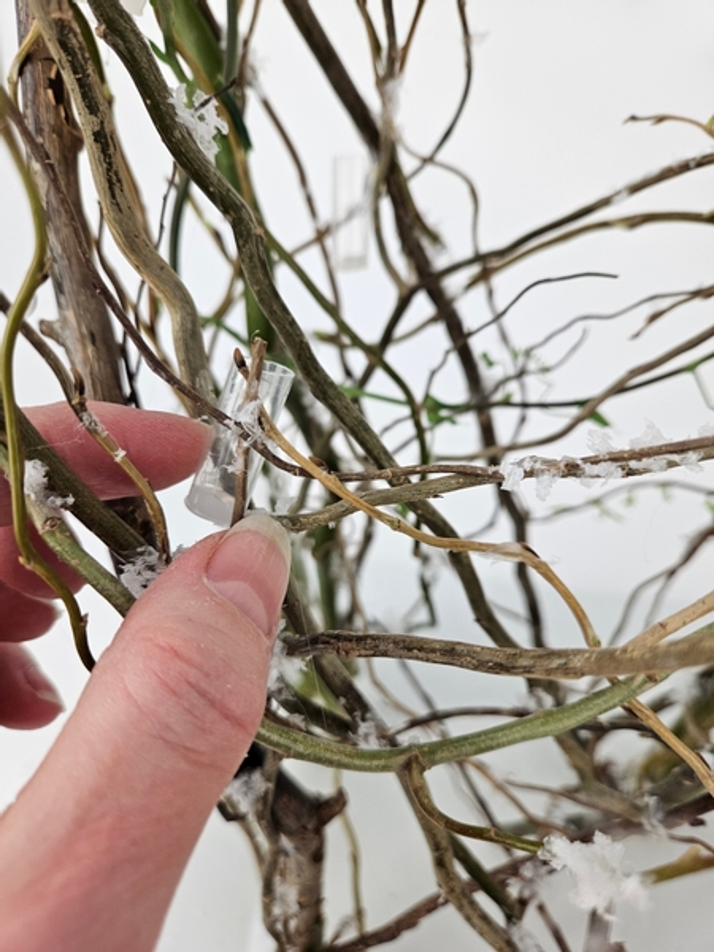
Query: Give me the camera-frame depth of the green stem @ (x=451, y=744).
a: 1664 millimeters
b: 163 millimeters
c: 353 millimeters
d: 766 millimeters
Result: b
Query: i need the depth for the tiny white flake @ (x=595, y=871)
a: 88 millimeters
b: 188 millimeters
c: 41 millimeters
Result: b
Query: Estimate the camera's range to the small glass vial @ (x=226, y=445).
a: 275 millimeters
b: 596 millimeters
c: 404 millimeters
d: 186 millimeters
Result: d
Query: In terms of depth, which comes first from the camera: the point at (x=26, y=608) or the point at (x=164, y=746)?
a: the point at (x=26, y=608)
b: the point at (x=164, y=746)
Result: b
